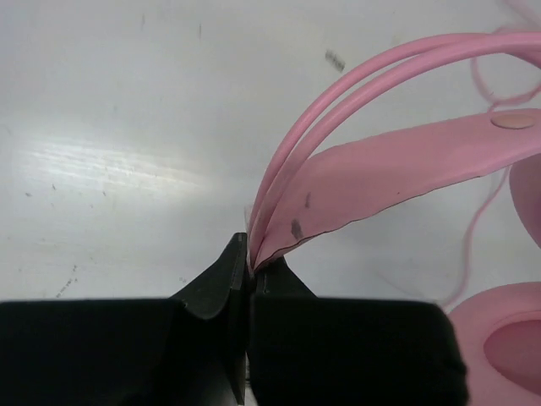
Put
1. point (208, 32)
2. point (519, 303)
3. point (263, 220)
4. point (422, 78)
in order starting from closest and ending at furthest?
1. point (263, 220)
2. point (519, 303)
3. point (208, 32)
4. point (422, 78)

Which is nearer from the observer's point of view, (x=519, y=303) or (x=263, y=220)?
(x=263, y=220)

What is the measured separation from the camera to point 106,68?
1.247 feet

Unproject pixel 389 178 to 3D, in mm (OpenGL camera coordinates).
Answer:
(39, 9, -108)

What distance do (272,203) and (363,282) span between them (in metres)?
0.39

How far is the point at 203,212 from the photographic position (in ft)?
1.34

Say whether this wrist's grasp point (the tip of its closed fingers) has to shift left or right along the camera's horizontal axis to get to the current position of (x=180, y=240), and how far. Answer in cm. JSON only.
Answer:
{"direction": "left", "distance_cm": 10.3}

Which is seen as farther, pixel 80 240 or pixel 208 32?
pixel 208 32

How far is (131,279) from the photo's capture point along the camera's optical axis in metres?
0.39

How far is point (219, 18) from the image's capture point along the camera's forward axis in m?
0.41

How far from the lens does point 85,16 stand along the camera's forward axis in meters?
0.37

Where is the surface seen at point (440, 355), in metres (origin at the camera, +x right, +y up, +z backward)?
(0.016, -0.014, -0.031)

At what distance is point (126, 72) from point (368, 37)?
328 mm

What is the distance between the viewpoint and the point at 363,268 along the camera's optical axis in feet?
1.52

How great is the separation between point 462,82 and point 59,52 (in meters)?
0.55

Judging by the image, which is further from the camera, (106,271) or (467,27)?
(467,27)

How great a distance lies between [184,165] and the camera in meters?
0.40

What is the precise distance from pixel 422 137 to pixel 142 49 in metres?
0.38

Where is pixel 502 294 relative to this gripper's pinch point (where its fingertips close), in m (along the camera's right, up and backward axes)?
(0.144, -0.036, -0.046)

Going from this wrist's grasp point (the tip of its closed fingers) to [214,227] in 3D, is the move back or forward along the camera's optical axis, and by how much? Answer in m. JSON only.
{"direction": "forward", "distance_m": 0.263}

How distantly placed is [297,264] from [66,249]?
10.87 inches

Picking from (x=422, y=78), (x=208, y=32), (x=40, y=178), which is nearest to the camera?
(x=40, y=178)

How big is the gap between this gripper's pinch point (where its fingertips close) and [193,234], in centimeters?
27.2

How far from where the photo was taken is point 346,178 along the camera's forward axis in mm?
113

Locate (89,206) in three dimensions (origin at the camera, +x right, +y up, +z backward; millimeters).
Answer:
(-207, -1, -376)

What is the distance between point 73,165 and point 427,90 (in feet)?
1.60

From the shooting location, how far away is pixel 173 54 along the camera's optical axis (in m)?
0.40
